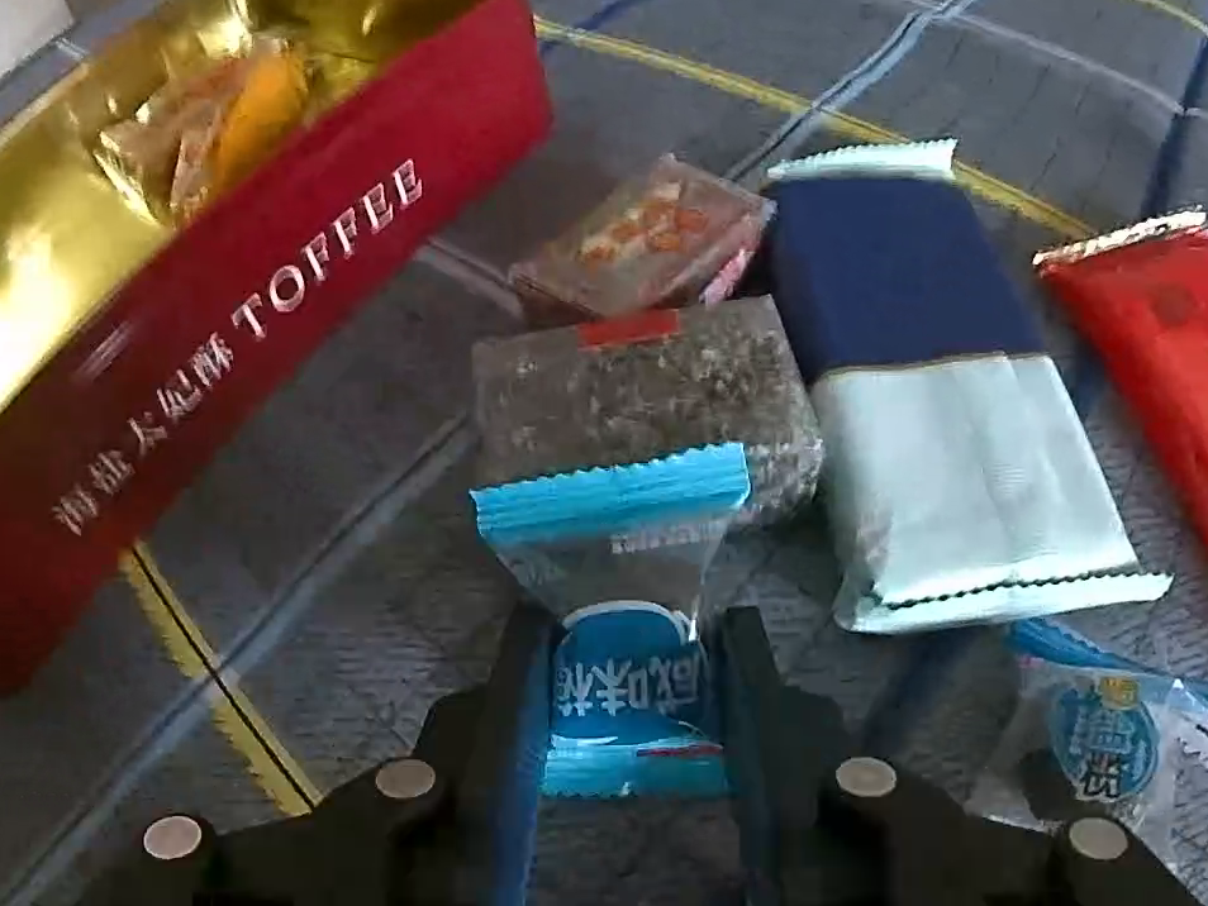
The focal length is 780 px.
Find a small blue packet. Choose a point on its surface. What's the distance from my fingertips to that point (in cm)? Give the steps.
Where the fingertips would meet: pixel (642, 645), depth ≈ 12.9 cm
Small blue packet: pixel (613, 552), depth ≈ 11.7 cm
Forward = object depth - fingertip depth = 11.7 - 12.9 = -1.2 cm
Right of the fingertips ≈ -0.4 cm
Down from the fingertips ≈ -1.8 cm
Total distance = √(forward² + right² + down²) = √((-1.2)² + (-0.4)² + (-1.8)²) = 2.2 cm
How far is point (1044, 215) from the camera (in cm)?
18.5
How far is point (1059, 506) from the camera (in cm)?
12.1
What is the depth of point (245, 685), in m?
0.134
